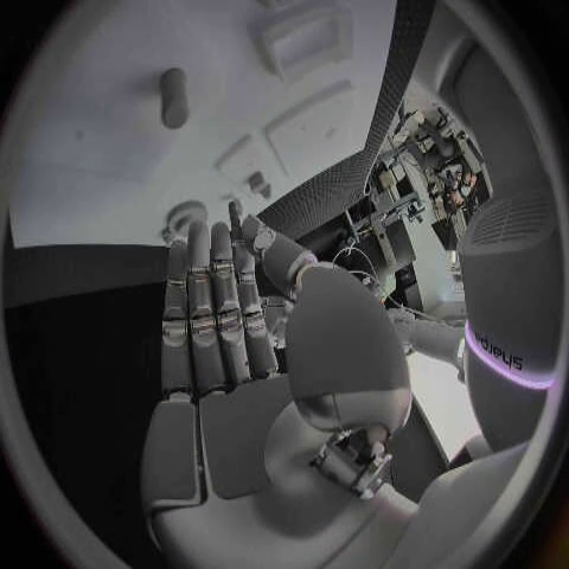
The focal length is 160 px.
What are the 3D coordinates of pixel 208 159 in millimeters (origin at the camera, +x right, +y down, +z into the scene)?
(-81, -111, 147)

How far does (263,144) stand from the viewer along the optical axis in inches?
6.57

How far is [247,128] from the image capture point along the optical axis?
13.6 centimetres

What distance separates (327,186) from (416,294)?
13.071ft

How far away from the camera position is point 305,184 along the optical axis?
0.316 metres

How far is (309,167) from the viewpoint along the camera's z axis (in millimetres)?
258

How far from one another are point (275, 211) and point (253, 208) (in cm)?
9.0

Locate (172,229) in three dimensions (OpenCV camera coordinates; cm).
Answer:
(-16.0, -6.5, 19.9)

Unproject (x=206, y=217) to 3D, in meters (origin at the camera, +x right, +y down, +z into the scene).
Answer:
(-0.122, -0.088, 0.240)

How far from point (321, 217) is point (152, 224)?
1.908 ft

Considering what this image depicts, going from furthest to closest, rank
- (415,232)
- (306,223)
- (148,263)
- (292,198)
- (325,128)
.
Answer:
(415,232)
(306,223)
(292,198)
(148,263)
(325,128)

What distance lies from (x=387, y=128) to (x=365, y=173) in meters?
0.170

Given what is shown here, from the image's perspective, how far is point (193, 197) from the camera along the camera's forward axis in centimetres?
18.6

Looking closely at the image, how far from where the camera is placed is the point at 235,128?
0.130 meters

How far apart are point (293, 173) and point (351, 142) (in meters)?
0.118

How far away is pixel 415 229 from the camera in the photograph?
8.202 ft

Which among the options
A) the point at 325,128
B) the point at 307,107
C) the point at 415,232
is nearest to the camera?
the point at 307,107

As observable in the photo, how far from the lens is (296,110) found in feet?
0.449

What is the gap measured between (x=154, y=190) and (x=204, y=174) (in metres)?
0.061

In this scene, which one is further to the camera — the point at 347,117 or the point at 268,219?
the point at 268,219

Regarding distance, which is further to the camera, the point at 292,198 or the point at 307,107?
the point at 292,198

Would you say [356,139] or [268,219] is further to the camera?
[268,219]

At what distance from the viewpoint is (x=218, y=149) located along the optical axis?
0.143 metres
